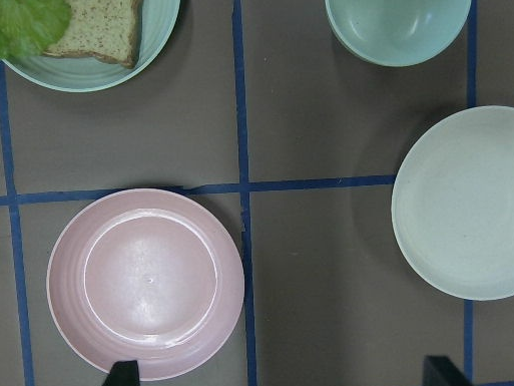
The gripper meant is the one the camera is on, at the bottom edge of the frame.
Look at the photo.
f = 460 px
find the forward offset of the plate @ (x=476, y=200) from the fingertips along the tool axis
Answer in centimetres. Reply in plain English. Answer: Along the gripper's pointing direction, the plate @ (x=476, y=200) lies ahead of the fingertips by 34.1 cm.
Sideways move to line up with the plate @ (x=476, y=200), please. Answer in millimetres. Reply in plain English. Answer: Centering the tool tip on the plate @ (x=476, y=200) calls for a sideways translation of 234 mm to the right.
